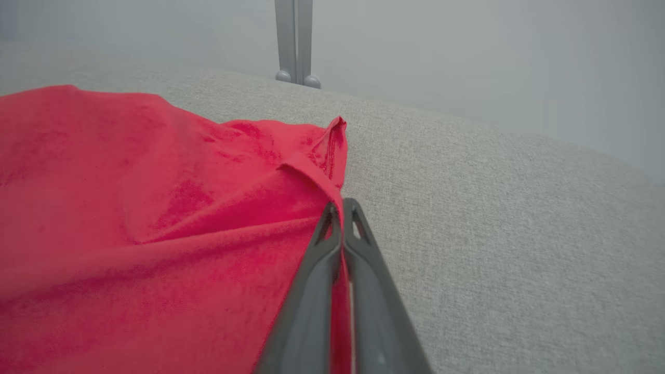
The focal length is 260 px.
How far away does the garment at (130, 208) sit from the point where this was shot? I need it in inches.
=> Roughly 5.6 inches from the viewpoint.
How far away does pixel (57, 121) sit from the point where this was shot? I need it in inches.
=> Roughly 6.1 inches from the viewpoint.
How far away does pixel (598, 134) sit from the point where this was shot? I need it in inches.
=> Roughly 21.0 inches from the viewpoint.
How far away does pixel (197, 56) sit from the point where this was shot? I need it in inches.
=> Roughly 24.6 inches from the viewpoint.
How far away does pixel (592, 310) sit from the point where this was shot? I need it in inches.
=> Roughly 6.0 inches from the viewpoint.
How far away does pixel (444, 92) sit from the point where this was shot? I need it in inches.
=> Roughly 21.7 inches from the viewpoint.
